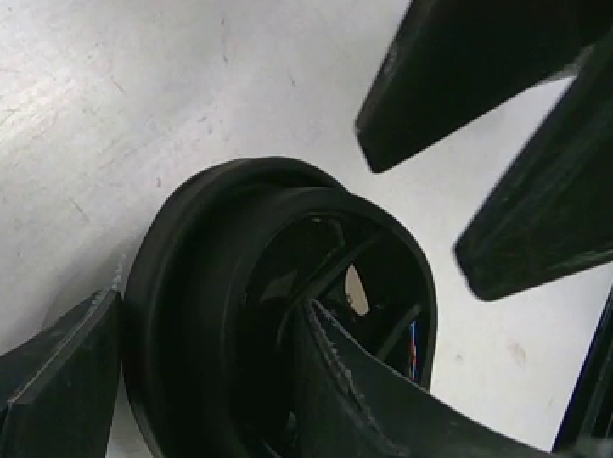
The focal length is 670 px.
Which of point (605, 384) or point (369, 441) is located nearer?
point (369, 441)

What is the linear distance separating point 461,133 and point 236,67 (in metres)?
0.160

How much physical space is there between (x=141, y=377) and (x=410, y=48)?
95 mm

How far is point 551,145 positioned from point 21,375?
0.301 ft

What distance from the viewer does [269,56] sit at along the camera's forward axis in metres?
0.306

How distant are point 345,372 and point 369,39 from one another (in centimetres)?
28.5

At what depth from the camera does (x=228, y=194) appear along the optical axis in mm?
146

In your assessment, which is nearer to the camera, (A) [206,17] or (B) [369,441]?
(B) [369,441]

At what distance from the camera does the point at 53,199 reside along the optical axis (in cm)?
22.1

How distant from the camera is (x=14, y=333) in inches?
8.00

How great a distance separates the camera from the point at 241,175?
14.9 cm

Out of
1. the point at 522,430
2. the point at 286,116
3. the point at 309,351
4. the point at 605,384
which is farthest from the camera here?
the point at 605,384

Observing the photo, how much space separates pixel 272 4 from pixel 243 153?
0.079 m

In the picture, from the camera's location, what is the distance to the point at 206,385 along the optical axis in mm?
128

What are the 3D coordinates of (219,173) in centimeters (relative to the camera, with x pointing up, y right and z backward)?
(1.2, -1.9, -14.6)

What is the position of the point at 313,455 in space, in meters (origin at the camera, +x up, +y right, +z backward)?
(-0.036, 0.001, -0.107)

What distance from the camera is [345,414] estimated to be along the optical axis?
84 millimetres

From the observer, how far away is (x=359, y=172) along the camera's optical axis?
33.2 centimetres

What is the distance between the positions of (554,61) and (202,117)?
0.475 feet

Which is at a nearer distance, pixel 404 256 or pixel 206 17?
pixel 404 256

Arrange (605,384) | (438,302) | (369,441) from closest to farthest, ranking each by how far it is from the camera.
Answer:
(369,441) < (438,302) < (605,384)

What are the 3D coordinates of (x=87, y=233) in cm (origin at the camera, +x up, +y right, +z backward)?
(-0.1, -7.7, -22.8)

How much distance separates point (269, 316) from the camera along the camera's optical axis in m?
0.139
